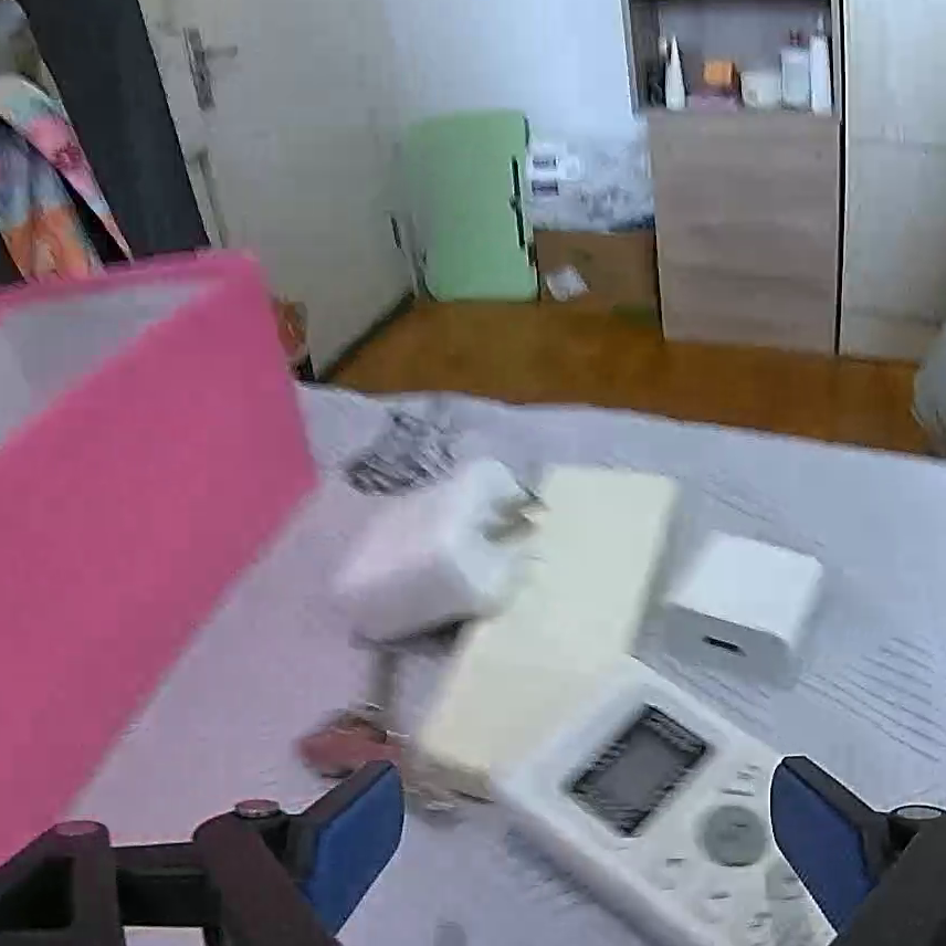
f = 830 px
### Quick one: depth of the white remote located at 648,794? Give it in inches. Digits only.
7.8

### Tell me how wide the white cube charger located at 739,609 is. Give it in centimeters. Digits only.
4.5

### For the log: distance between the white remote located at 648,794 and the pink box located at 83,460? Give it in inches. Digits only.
8.1

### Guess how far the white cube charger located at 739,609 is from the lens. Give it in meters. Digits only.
0.252

